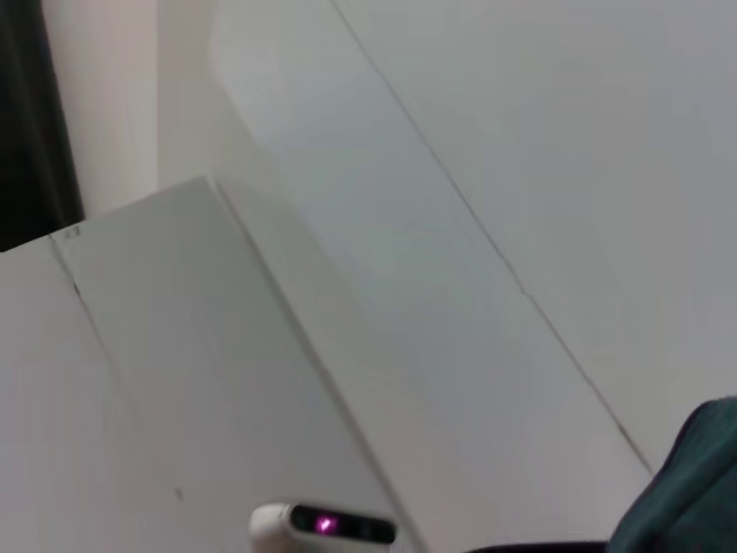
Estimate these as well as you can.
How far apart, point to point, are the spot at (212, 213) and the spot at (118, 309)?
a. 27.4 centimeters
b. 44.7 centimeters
a
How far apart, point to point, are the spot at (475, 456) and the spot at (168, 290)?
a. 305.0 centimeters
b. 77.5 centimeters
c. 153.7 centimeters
b
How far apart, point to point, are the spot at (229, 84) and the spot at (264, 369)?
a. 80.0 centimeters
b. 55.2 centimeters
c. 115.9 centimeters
b
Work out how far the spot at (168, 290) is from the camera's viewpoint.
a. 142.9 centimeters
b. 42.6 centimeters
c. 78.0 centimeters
a
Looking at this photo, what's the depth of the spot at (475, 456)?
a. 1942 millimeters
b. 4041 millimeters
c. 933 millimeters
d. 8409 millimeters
c
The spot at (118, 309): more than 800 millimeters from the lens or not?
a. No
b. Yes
b
